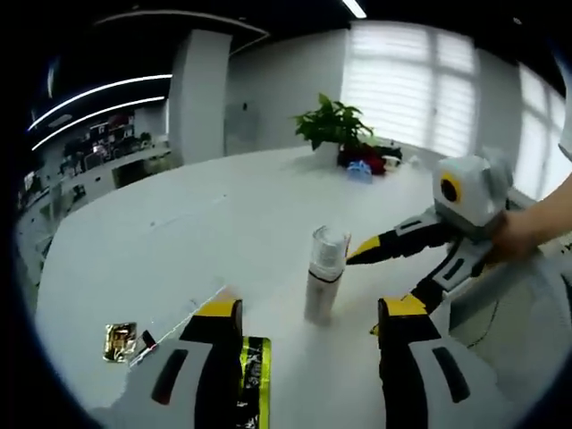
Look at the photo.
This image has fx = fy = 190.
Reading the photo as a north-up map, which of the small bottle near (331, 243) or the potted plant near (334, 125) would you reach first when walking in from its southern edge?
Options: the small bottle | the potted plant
the small bottle
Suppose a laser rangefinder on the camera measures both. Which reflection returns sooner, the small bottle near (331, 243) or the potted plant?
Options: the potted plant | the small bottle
the small bottle
